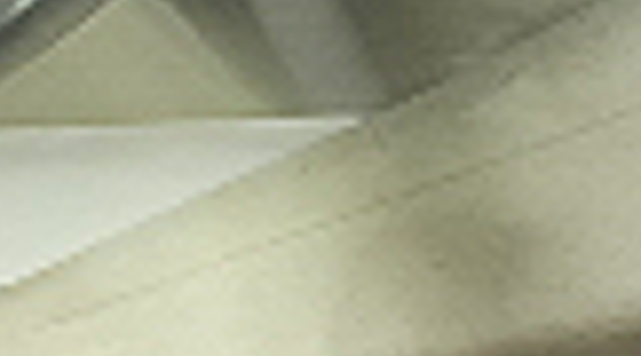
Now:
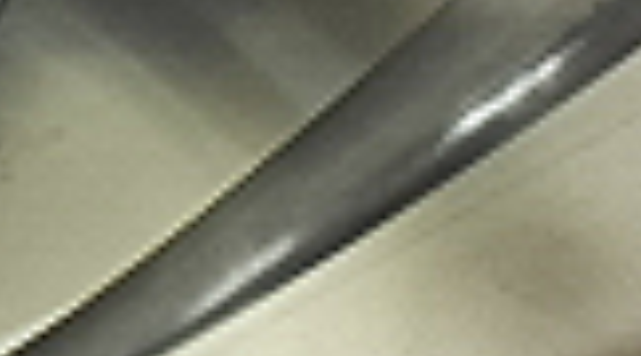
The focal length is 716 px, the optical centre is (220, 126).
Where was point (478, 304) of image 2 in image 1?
[413, 276]
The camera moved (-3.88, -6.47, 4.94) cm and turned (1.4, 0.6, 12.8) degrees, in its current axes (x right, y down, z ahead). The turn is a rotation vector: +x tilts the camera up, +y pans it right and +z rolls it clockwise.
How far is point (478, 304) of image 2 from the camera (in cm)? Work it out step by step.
Match in image 1: (413, 276)
Lens distortion: small
Corrected for the turn = (413, 276) rotated by (-1.4, -0.6, -12.8) degrees = (436, 248)
Disparity in y = 248 - 304 = -56 px
Pixels from centre = 248 - 126 = 122 px
Depth = (focal length * move down - pixels from centre * move ahead) / disparity = (716 * (-6.47) - 122 * 4.94) / (-56) = (-4632.52 - 602.68) / (-56) = -5235.2 / (-56) = 93.5 cm
